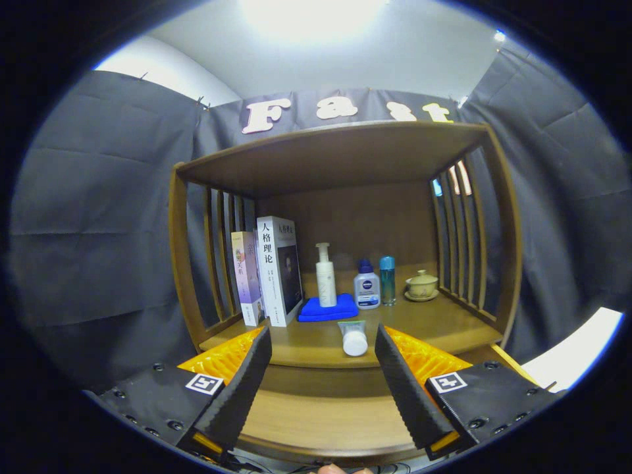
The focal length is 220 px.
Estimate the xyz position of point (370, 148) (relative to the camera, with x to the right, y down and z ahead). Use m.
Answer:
(0.095, -0.180, 0.343)

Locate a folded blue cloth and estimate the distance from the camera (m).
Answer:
(327, 310), 0.455 m

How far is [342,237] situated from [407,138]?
37.6 centimetres

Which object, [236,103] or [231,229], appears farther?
[236,103]

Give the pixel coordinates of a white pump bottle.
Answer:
[326, 275]

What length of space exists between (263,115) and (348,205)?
1.282 meters

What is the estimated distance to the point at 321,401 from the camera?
0.266 m

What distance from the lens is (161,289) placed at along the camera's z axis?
719 mm

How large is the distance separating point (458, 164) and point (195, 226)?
1083 millimetres

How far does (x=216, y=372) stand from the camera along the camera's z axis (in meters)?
0.078

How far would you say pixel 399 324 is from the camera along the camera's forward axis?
37.5 centimetres

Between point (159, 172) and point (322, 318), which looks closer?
point (322, 318)

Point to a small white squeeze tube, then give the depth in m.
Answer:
(354, 338), 0.286 m

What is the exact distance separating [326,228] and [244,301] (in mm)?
326

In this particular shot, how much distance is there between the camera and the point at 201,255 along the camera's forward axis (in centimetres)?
95.0

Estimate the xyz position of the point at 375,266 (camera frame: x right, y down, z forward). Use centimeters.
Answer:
(16.9, 9.5, 59.1)

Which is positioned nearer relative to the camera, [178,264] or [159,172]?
[178,264]

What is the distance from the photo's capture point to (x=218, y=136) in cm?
124.5

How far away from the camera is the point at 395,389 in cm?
8.0

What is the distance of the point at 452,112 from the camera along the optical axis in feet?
4.005
